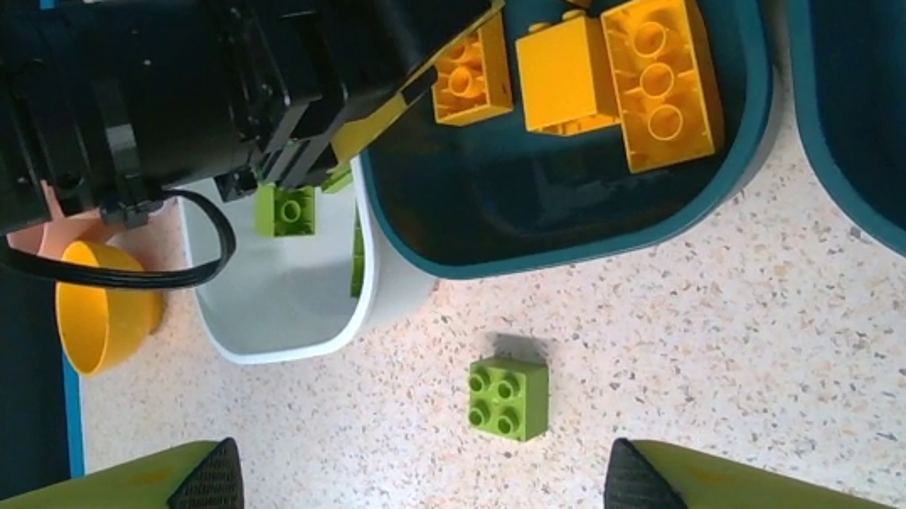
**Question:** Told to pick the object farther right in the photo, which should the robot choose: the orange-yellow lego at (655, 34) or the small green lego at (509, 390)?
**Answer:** The orange-yellow lego.

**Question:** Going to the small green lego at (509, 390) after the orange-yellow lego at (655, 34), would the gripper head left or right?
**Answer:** Left.

